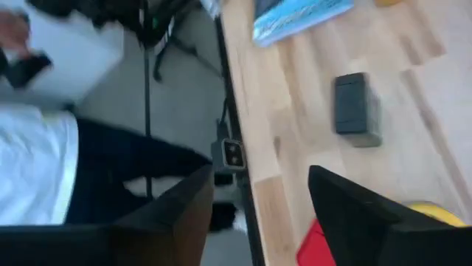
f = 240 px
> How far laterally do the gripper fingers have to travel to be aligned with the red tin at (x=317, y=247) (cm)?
right: 5.7
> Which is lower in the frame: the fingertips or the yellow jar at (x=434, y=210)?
the yellow jar at (x=434, y=210)
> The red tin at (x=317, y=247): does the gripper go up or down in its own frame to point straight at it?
down
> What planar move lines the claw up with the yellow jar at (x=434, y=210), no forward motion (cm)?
right: 11.4; down: 4.3
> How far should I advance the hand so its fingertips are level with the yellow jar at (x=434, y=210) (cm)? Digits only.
2.9
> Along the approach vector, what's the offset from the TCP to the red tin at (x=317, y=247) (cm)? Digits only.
6.7
